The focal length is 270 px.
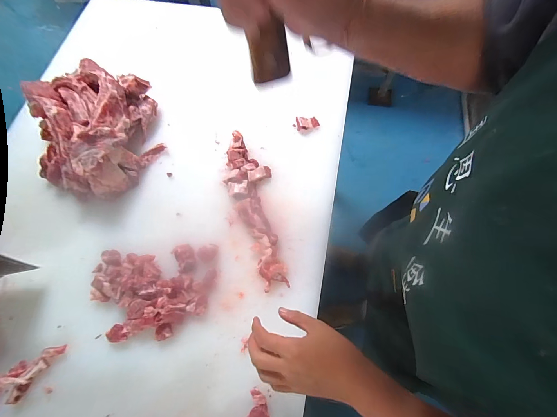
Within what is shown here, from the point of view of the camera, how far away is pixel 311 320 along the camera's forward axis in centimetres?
38.3

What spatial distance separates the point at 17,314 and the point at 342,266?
1.071m

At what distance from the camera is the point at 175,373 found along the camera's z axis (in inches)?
18.02

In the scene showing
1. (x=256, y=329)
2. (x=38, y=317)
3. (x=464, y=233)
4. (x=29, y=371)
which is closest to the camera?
(x=464, y=233)

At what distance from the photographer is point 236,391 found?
0.446m

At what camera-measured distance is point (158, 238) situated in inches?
21.10

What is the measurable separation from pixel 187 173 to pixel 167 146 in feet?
0.270

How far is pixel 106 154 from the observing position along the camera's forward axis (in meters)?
0.513

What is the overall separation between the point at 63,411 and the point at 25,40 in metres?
2.177

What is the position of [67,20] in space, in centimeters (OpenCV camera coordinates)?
(-132.5, -118.5, 171.3)

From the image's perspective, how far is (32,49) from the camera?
165.8 centimetres

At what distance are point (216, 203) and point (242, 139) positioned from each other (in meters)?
0.151

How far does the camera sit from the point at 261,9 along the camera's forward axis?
19.8 cm

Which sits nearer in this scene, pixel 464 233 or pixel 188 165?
pixel 464 233

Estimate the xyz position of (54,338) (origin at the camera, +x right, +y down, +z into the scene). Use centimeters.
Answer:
(-38.9, 22.7, 47.3)

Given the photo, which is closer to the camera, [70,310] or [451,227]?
[451,227]

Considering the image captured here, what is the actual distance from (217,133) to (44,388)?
1.803 ft

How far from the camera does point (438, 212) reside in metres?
0.237

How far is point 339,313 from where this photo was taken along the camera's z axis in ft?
3.814

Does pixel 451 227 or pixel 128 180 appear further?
pixel 128 180

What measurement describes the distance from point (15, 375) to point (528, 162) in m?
0.699

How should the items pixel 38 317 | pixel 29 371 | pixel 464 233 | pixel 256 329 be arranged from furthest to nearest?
pixel 38 317 → pixel 29 371 → pixel 256 329 → pixel 464 233

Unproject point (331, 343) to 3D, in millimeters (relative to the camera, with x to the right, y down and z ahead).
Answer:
(68, 175, 353)
